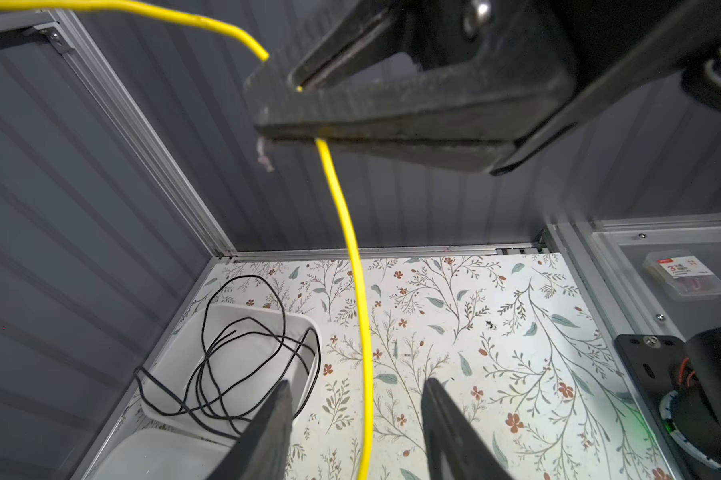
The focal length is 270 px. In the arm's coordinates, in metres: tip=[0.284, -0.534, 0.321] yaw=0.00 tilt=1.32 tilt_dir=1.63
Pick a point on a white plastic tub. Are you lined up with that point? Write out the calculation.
White plastic tub: at (239, 357)
Going straight down, the gripper lands: below the image
Offset right in the image ≈ -0.258 m
Offset up in the image ≈ 0.182 m
Image right, in the arm's axes = (cos(yaw), sin(yaw)) = (cos(0.00), sin(0.00)) = (1.000, 0.000)
Image up, in the arm's axes = (-sin(yaw), cos(yaw)) = (0.000, 1.000)
Move = offset right · image right + offset up · image up = -0.258 · (1.000, 0.000) + 0.182 · (0.000, 1.000) = (-0.258, 0.182) m
Goal = tip + move = (0.284, -0.534) + (-0.258, 0.182) = (0.026, -0.352) m
Length of the move = √((-0.258)² + 0.182²) = 0.316 m
Lined up (within 0.02 m)? 0.316 ≥ 0.02, so no
